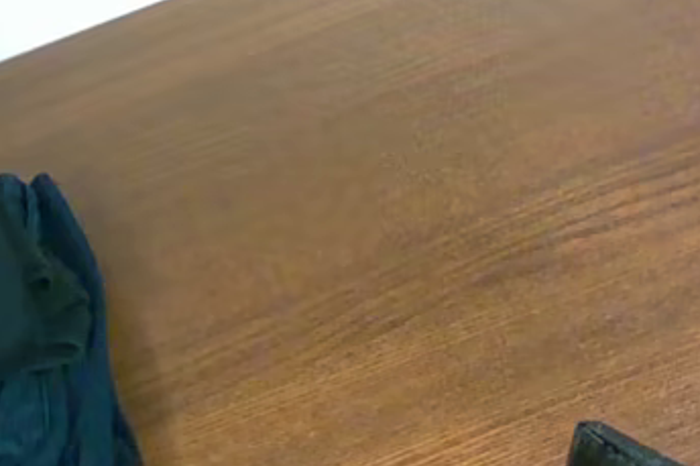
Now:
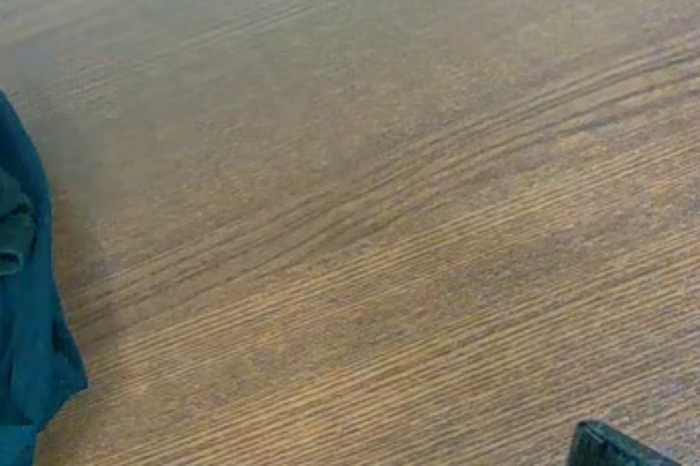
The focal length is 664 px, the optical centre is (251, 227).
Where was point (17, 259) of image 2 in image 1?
[77, 348]
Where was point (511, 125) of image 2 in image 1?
[514, 230]
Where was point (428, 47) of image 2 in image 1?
[439, 151]
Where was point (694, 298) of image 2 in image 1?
[673, 399]
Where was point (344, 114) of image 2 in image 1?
[365, 214]
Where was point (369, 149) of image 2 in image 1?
[387, 249]
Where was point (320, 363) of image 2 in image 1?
[347, 449]
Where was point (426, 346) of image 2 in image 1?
[440, 437]
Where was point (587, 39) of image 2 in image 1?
[581, 150]
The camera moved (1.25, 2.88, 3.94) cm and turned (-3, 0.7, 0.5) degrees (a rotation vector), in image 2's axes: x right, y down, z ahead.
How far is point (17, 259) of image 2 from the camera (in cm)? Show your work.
In image 1: (77, 348)
Lens distortion: small
Without the rotation = (77, 348) rotated by (3, -0.7, -0.5) degrees = (71, 314)
Parallax in y = 314 - 259 = 55 px
Pixels from centre = 314 - 227 = 87 px
Depth = (focal length * move down - pixels from centre * move ahead) / parallax = (664 * 2.88 - 87 * 3.94) / 55 = (1912.32 - 342.78) / 55 = 1569.54 / 55 = 28.5 cm
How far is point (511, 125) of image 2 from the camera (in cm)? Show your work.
In image 1: (514, 230)
Lens distortion: small
Without the rotation = (514, 230) rotated by (3, -0.7, -0.5) degrees = (505, 193)
Parallax in y = 193 - 125 = 68 px
Pixels from centre = 193 - 227 = -34 px
Depth = (focal length * move down - pixels from centre * move ahead) / parallax = (664 * 2.88 - (-34) * 3.94) / 68 = (1912.32 - (-133.96)) / 68 = 2046.28 / 68 = 30.1 cm
